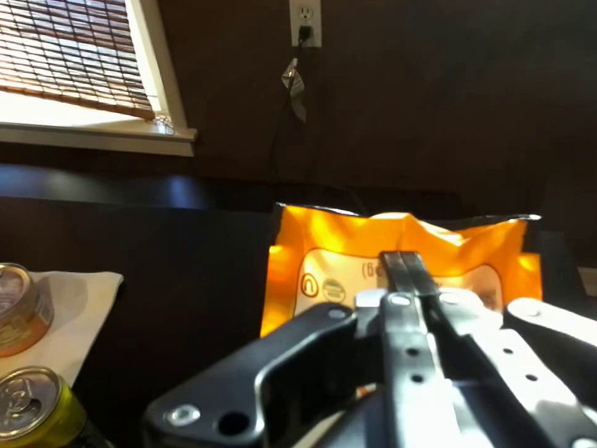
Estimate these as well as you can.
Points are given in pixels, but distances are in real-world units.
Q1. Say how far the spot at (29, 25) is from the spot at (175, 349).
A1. Straight line: 990 millimetres.

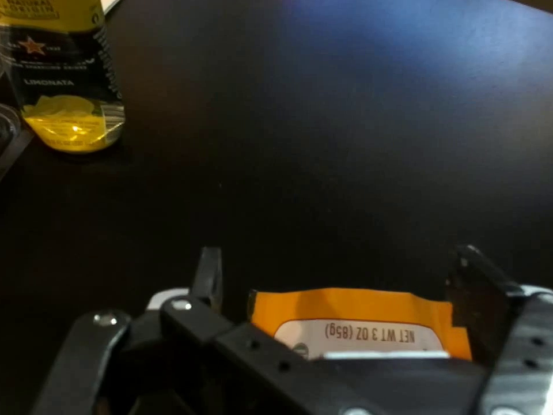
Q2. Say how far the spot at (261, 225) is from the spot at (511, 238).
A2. Straight line: 188 millimetres.

